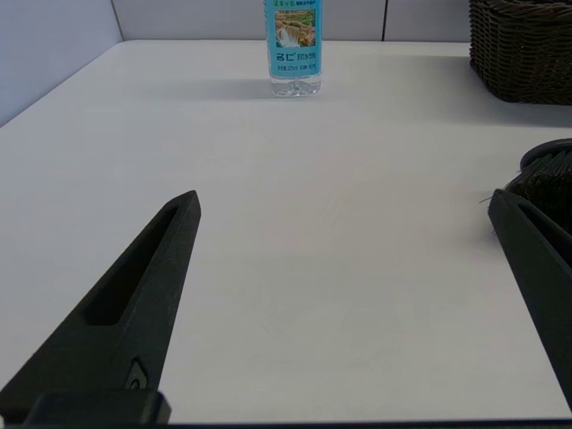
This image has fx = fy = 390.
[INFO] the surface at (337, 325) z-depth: 0.205 metres
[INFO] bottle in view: yep
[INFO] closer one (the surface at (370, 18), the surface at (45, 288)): the surface at (45, 288)
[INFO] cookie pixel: no cookie visible
